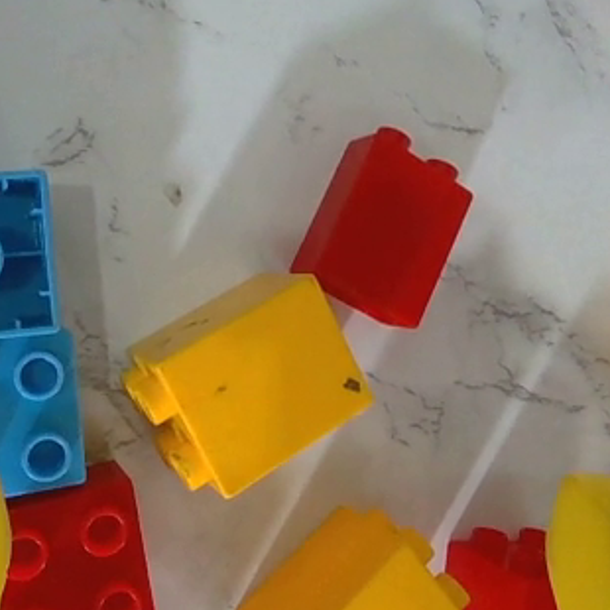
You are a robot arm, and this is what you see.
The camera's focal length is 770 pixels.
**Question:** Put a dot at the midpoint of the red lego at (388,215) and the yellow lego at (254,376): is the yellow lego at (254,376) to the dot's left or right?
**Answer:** left

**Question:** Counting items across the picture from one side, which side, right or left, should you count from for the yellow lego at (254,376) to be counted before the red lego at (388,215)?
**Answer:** left

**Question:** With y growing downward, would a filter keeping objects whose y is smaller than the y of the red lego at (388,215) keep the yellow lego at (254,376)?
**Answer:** no

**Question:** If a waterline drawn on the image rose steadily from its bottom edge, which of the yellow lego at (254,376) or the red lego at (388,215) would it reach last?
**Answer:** the red lego

